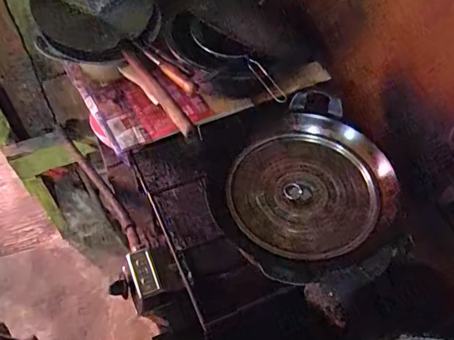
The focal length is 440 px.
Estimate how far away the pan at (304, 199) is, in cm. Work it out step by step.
Endpoints: (252, 115), (367, 256)
Physical span ≈ 32.1 cm
Span in pixels = √((367 - 252)² + (256 - 115)²) = 182 px
Depth = focal length × physical span / span in pixels = 440 × 32.1 / 182 = 77.6 cm
